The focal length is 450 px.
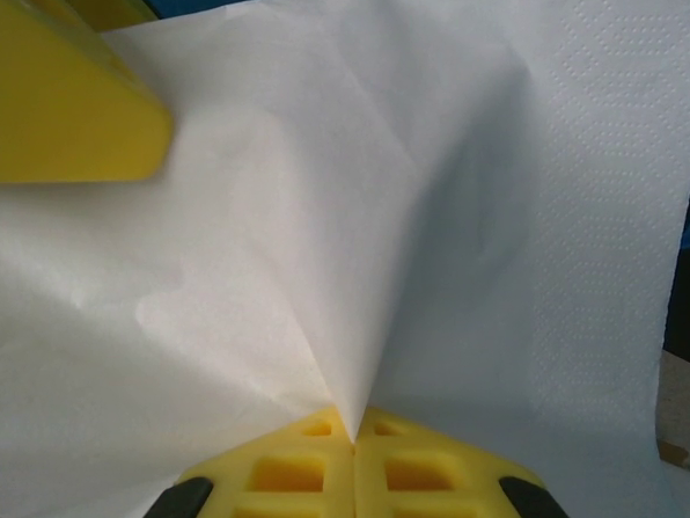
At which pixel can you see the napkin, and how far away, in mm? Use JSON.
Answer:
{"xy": [357, 210], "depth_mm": 97}

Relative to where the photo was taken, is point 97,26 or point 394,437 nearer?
point 394,437

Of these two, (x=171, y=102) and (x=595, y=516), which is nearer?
(x=171, y=102)

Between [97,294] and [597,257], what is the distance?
124mm

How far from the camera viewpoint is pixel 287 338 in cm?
9.6

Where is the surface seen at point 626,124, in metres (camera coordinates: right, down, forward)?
(0.067, -0.032, 0.106)

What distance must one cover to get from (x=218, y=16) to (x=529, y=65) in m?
0.073

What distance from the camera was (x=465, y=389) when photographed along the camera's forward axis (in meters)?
0.113

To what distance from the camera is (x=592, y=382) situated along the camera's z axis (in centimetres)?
11.9

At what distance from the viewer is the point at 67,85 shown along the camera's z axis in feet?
0.246

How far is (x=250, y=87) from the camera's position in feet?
0.328

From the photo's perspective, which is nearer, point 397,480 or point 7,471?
point 397,480

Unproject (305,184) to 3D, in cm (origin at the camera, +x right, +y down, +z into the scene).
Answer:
(-0.8, -1.5, 9.5)

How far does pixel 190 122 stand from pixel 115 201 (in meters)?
0.026

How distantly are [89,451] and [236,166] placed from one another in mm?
77

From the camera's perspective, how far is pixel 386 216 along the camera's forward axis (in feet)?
0.325

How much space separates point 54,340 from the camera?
0.366 feet

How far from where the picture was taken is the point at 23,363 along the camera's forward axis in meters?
0.111
